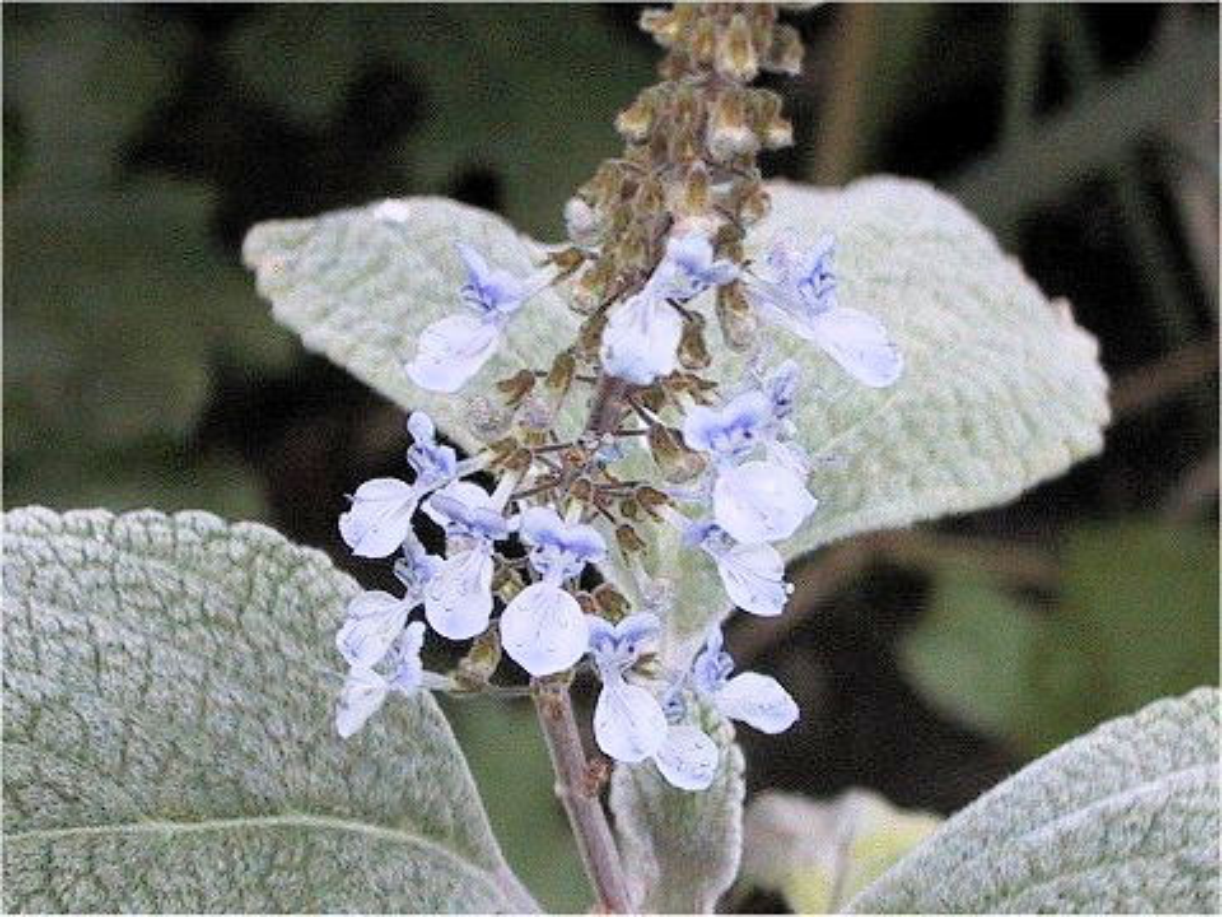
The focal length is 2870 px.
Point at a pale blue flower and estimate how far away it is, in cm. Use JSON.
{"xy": [546, 599], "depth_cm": 23.4}
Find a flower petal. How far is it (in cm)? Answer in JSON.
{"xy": [759, 503], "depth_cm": 23.3}
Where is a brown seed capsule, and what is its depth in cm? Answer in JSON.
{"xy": [737, 317], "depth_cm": 23.8}
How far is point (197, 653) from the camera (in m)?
0.27
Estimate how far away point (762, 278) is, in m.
0.24
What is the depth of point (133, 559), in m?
0.27
